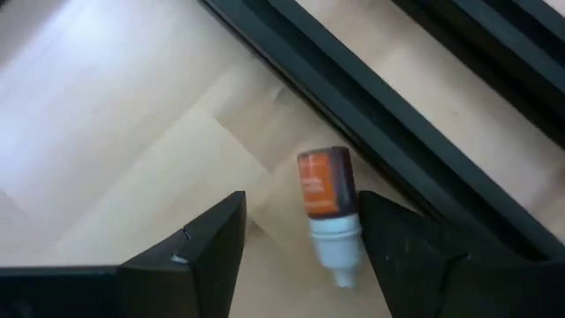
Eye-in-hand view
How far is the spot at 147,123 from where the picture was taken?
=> 12 centimeters.
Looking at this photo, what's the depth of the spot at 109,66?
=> 12 centimeters.
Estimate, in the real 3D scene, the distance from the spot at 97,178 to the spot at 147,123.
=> 3 centimeters.
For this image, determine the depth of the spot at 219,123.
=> 12 centimeters.
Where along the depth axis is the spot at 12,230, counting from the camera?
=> 12 centimeters.
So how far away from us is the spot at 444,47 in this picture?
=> 11 centimeters.
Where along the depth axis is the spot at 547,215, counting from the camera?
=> 10 centimeters.
